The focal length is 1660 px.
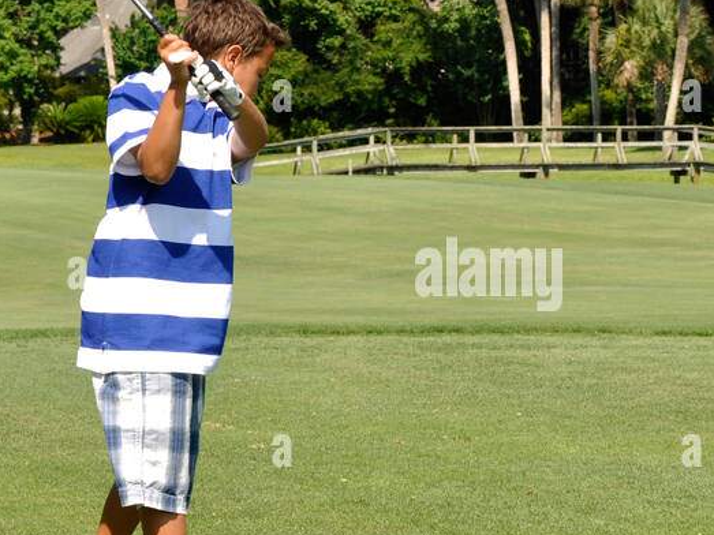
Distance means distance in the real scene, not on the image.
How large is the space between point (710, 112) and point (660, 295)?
173ft

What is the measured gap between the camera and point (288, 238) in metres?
33.6

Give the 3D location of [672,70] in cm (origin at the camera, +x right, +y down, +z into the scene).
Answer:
(1326, -830, 6921)

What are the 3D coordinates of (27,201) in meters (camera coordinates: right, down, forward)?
(-7.23, -1.44, 37.39)

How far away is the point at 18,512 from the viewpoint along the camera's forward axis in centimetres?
919

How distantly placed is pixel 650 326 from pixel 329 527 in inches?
424

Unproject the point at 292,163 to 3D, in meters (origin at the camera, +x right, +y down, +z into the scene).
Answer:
(-2.16, -3.55, 57.06)

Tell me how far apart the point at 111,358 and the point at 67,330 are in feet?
41.5

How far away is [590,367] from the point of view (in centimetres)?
1542

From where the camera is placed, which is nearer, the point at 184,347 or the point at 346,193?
the point at 184,347

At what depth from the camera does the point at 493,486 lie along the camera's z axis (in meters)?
9.77

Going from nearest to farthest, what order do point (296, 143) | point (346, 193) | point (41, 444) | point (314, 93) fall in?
point (41, 444)
point (346, 193)
point (296, 143)
point (314, 93)

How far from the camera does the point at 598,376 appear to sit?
14845 mm

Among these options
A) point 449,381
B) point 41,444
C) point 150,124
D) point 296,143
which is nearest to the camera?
point 150,124

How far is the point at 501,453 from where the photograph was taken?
10884 millimetres

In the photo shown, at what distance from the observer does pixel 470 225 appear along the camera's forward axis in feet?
117

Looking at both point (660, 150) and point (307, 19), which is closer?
point (660, 150)

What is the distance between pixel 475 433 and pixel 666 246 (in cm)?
2160

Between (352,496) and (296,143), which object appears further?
(296,143)

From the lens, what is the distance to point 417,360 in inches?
629

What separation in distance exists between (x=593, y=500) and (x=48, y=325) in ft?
37.5

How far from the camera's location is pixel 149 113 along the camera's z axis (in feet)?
20.9

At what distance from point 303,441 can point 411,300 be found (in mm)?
11990
